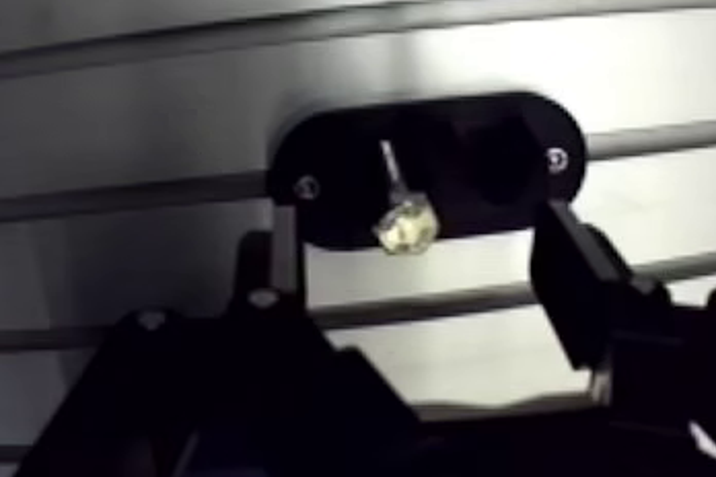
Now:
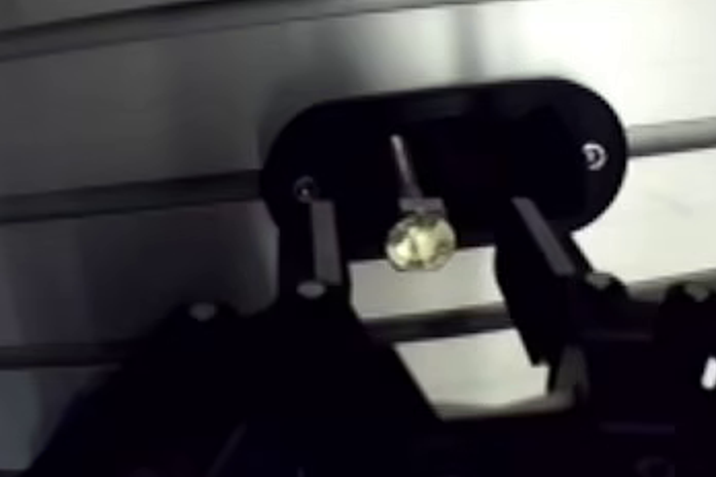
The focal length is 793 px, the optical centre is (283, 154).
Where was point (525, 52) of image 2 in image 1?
[498, 69]
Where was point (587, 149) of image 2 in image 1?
[551, 153]
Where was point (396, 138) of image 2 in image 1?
[384, 143]
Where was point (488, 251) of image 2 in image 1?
[466, 244]
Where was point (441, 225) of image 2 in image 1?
[425, 214]
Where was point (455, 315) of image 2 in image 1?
[438, 299]
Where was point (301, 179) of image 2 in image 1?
[303, 179]
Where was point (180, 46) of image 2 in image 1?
[197, 63]
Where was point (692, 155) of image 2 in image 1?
[647, 159]
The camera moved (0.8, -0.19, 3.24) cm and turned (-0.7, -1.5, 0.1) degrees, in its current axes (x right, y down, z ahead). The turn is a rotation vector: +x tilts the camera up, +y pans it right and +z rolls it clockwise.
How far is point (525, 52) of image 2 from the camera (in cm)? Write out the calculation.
Same point in image 1: (498, 69)
Lens distortion: too large to triangulate
Depth: about 21.5 cm
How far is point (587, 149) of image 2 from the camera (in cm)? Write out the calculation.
Same point in image 1: (551, 153)
Lens distortion: too large to triangulate
Depth: about 21.0 cm
